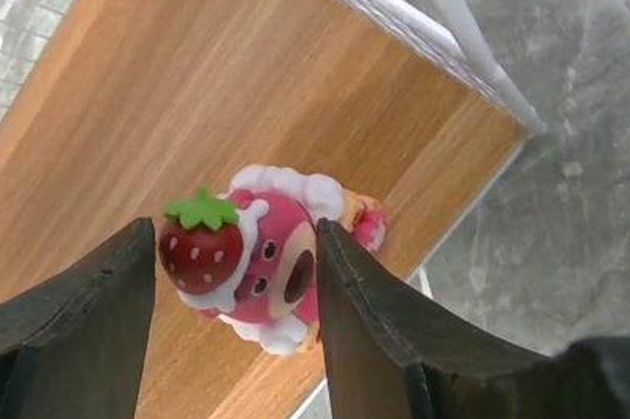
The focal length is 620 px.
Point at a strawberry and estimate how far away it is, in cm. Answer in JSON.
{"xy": [200, 234], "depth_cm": 14.5}
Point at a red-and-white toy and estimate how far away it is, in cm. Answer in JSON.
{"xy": [238, 261], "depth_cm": 14.9}
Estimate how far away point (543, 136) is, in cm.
18.8
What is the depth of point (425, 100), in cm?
19.3
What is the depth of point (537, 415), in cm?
3.8
